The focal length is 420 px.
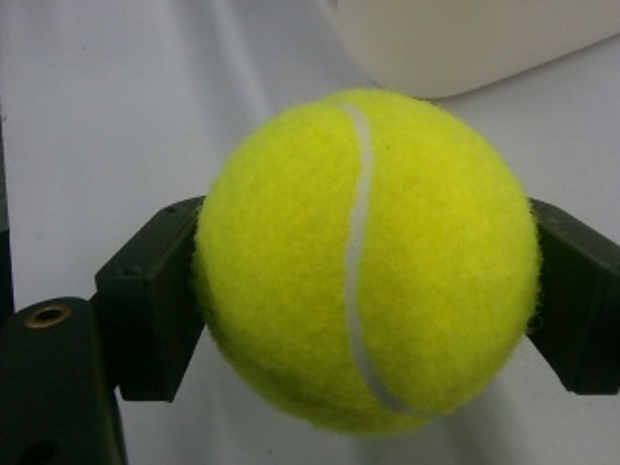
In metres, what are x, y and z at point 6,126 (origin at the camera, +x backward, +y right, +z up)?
(-0.178, -0.126, 0.044)

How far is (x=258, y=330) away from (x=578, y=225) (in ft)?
0.223

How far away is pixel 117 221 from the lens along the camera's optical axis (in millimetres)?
155

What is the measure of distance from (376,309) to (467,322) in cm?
1.5

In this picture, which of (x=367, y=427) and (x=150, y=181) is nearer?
(x=367, y=427)

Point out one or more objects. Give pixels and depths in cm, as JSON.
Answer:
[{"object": "yellow tennis ball", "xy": [365, 262], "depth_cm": 6.5}]

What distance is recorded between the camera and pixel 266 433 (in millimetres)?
122

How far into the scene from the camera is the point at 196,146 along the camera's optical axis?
16.4 centimetres

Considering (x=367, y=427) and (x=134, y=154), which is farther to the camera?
(x=134, y=154)

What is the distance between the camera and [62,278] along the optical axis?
149mm

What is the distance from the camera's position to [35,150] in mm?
172

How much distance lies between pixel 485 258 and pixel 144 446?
113mm

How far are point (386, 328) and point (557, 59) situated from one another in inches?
5.86

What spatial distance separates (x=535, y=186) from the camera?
14.0 centimetres

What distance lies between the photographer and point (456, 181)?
70mm

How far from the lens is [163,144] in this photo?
0.166 metres

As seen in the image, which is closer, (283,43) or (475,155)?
(475,155)

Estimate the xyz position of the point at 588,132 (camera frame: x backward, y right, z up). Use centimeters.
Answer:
(-14.5, 9.9, 3.6)
